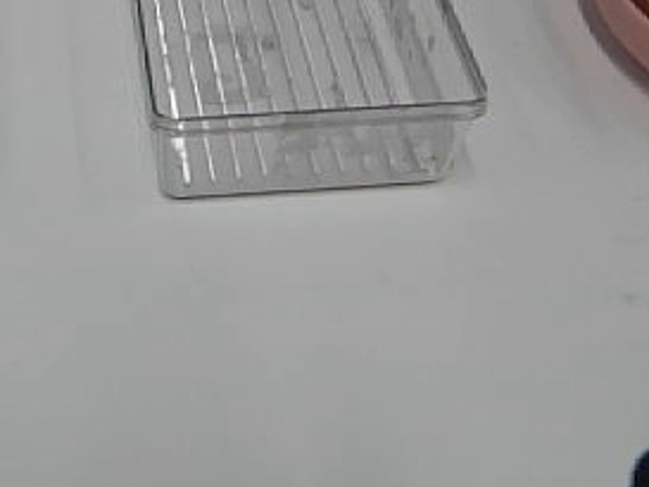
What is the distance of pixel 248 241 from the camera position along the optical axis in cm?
47.3

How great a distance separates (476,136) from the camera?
52.9 cm

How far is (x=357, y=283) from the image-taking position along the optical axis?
1.529ft

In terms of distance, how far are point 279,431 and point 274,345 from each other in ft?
0.122

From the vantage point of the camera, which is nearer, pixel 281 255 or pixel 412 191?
pixel 281 255

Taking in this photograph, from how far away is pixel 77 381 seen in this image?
16.44 inches

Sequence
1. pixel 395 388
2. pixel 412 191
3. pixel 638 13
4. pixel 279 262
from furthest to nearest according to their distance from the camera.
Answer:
pixel 638 13 > pixel 412 191 > pixel 279 262 > pixel 395 388

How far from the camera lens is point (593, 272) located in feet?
1.596

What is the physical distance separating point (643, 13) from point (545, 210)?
0.416 ft

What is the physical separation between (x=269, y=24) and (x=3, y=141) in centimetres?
14.5

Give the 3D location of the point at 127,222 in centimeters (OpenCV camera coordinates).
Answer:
(-7.9, -0.9, 47.0)

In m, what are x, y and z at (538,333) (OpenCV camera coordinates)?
(0.079, 0.034, 0.462)

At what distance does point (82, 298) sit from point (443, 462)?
0.477 ft

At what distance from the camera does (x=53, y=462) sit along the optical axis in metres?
0.395

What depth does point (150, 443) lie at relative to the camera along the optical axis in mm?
406

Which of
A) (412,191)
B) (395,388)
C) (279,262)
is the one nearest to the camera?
(395,388)

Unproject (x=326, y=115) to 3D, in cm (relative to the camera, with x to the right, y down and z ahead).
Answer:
(0.1, -5.0, 45.7)

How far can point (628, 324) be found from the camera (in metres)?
0.472

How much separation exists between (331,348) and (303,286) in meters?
0.031

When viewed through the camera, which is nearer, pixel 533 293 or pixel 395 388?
pixel 395 388

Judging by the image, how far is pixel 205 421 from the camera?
1.361ft

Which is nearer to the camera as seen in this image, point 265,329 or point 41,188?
point 265,329

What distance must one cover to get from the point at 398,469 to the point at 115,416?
0.100 meters
